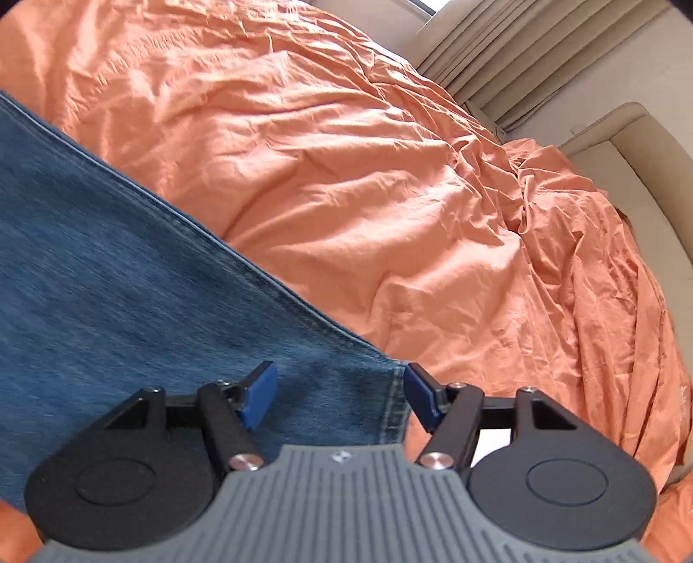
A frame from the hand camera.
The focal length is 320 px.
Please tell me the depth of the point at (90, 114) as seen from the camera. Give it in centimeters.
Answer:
Its depth is about 18.7 cm.
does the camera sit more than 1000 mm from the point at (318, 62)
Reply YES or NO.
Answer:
NO
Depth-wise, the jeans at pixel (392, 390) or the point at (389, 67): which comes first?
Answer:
That would be the jeans at pixel (392, 390).
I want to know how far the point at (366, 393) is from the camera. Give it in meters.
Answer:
Looks like 0.220 m.
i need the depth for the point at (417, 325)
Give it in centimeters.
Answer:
27.4 cm from the camera.
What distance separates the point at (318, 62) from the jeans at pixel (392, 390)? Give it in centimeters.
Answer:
It's about 50.0 cm.
